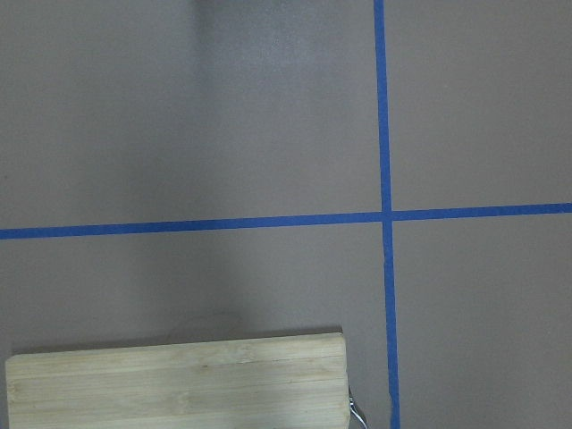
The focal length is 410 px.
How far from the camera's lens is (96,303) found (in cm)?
41.5

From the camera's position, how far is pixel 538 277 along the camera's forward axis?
425mm

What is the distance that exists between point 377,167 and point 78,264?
318 millimetres

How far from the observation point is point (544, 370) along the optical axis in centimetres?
42.5

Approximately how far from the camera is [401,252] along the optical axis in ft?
1.386

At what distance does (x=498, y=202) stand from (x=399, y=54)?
183 mm

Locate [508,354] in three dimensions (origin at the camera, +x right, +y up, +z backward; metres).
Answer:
(0.227, -0.145, -0.425)

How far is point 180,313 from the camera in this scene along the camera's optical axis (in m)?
0.417

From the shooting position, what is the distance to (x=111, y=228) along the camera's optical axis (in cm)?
41.6

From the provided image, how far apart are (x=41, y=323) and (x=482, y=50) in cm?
52.7

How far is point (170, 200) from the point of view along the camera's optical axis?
418 millimetres

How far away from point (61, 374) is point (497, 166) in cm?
48.0

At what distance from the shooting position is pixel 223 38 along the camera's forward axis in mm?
419

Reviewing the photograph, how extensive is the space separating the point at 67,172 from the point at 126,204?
0.067 metres

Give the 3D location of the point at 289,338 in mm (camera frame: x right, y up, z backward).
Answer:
(2, -124, -408)

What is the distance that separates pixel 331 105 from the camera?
1.382 feet

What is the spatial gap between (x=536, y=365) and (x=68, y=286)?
485 mm

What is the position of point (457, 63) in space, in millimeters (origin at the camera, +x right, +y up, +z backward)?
(174, 154, -424)
